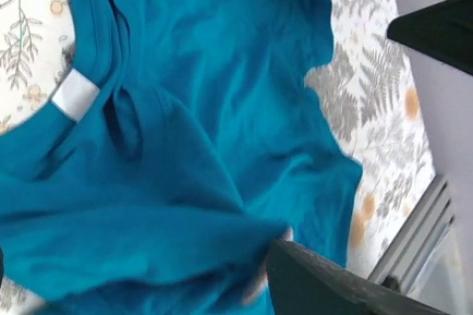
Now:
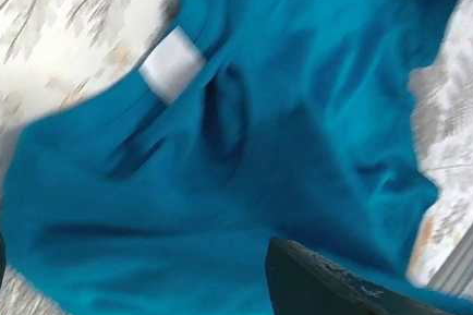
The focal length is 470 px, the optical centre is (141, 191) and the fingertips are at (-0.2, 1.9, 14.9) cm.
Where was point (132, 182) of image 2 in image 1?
[51, 180]
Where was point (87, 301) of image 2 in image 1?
[26, 269]
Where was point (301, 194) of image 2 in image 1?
[181, 173]
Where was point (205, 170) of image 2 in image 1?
[114, 168]
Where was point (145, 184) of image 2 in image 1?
[60, 181]
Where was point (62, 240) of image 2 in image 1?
[1, 225]
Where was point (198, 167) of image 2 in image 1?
[108, 166]
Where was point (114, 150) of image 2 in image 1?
[39, 161]
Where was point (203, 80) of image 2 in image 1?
[100, 102]
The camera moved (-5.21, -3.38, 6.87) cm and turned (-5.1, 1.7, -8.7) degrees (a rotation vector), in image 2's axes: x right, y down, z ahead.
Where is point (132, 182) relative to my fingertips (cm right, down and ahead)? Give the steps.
Match in image 1: (51, 180)
Lens distortion: small
Without the rotation = (51, 180) rotated by (5.1, -1.7, 8.7) degrees = (42, 123)
Parallax in x = 42 - 132 = -90 px
Pixels from centre = 42 - 141 = -99 px
Depth = (focal length · move right - pixels from centre · move ahead) / parallax = (470 · (-5.21) - (-99) · 6.87) / (-90) = (-2448.7 - (-680.13)) / (-90) = -1768.57 / (-90) = 19.7 cm
Right of the camera = (x - centre x) · depth / focal length = (132 - 141) · 19.7 / 470 = -0.4 cm
Down from the camera = (y - centre y) · depth / focal length = (182 - 191) · 19.7 / 470 = -0.4 cm
Offset = (right, down, depth) - fingertips = (-0.4, -0.4, 19.7) - (-0.2, 1.9, 14.9) = (-0.2, -2.3, 4.8) cm
Would the fingertips close on that exact spot? no
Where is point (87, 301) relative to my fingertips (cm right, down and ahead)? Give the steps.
Match in image 1: (26, 269)
Lens distortion: small
Without the rotation = (26, 269) rotated by (5.1, -1.7, 8.7) degrees = (5, 208)
Parallax in y = 208 - 301 = -93 px
Pixels from centre = 208 - 191 = 17 px
Depth = (focal length · move down - pixels from centre · move ahead) / parallax = (470 · (-3.38) - 17 · 6.87) / (-93) = (-1588.6 - 116.79) / (-93) = -1705.39 / (-93) = 18.3 cm
Right of the camera = (x - centre x) · depth / focal length = (87 - 141) · 18.3 / 470 = -2.1 cm
Down from the camera = (y - centre y) · depth / focal length = (301 - 191) · 18.3 / 470 = 4.3 cm
Offset = (right, down, depth) - fingertips = (-2.1, 4.3, 18.3) - (-0.2, 1.9, 14.9) = (-1.9, 2.4, 3.4) cm
Would the fingertips close on that exact spot? no
